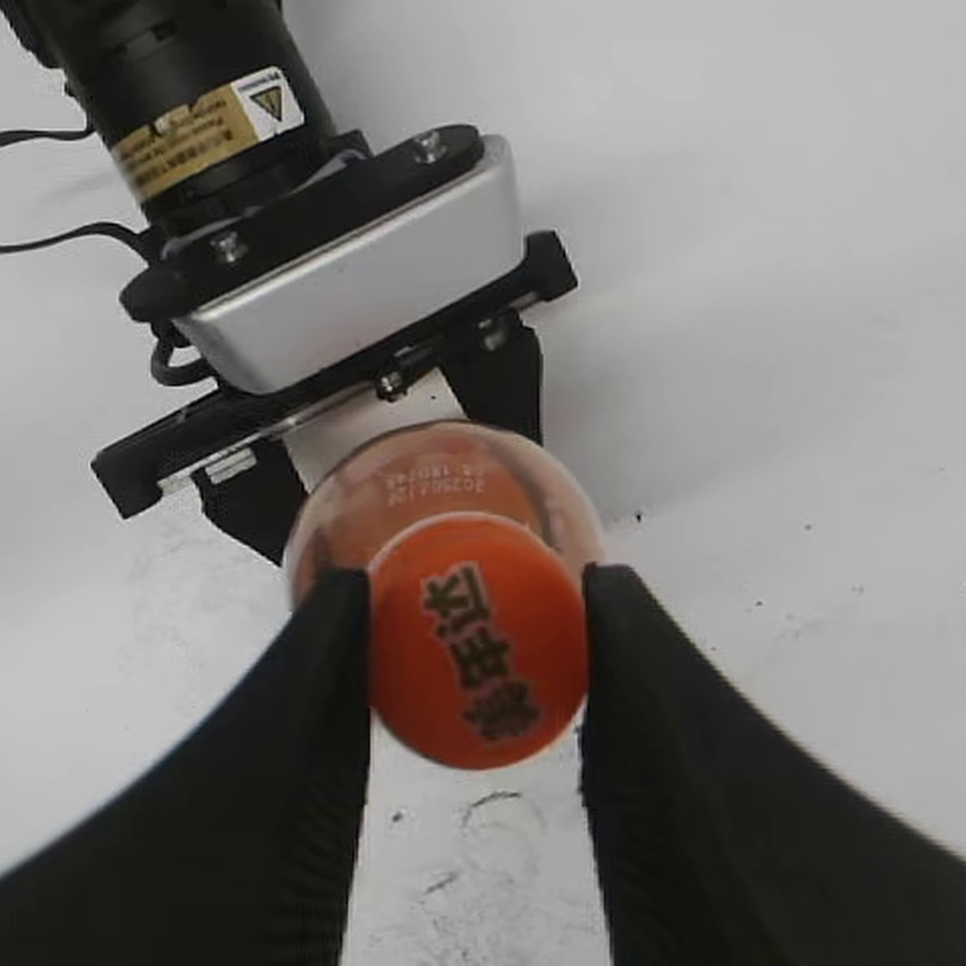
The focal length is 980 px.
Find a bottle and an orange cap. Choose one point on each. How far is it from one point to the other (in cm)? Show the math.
Bottle: pixel (473, 534), depth: about 12.4 cm
Orange cap: pixel (477, 663), depth: about 11.9 cm
Offset in the image plane: about 1.5 cm
Depth offset = 12.4 - 11.9 = 0.5 cm
Total distance = sqrt(offset in the image plane^2 + depth offset^2) = sqrt(1.5^2 + 0.5^2) = 1.6 cm
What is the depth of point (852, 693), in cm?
36.9
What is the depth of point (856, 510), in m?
0.370
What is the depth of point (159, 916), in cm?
6.0
